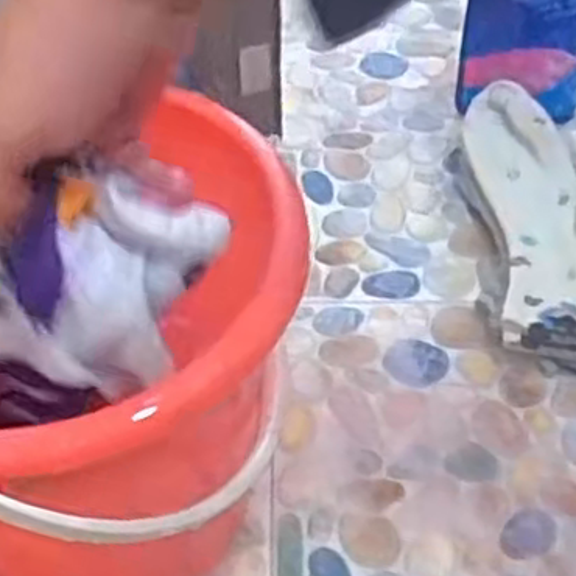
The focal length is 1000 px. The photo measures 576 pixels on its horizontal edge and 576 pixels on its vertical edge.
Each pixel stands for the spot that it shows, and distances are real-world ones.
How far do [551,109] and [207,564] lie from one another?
425mm

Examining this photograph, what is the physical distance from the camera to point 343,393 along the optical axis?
57.9 cm

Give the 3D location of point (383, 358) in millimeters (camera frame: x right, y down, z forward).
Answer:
(57, 43, 600)

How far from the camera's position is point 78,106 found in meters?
0.301

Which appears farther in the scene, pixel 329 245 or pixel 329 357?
pixel 329 245

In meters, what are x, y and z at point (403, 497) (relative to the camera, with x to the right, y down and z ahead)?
(0.062, 0.112, 0.536)

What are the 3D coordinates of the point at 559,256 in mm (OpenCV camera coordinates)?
(164, -19, 621)

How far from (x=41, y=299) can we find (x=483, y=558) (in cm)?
29.6

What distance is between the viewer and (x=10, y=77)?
0.289 metres

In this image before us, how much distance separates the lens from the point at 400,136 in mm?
754

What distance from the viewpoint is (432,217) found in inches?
27.13

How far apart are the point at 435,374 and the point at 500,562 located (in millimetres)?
126

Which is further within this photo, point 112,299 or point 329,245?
point 329,245

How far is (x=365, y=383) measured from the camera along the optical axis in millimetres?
586

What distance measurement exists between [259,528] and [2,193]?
274mm

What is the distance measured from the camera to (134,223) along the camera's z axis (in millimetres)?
328

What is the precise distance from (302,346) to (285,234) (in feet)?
0.726

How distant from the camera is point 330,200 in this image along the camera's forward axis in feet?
2.306

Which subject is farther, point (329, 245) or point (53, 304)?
point (329, 245)

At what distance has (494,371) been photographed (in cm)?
59.8

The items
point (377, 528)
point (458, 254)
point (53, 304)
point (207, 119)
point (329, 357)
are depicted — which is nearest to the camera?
point (53, 304)

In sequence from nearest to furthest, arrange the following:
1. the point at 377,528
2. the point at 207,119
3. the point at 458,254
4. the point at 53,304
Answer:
the point at 53,304 < the point at 207,119 < the point at 377,528 < the point at 458,254

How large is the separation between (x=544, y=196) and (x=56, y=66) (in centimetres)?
42.6
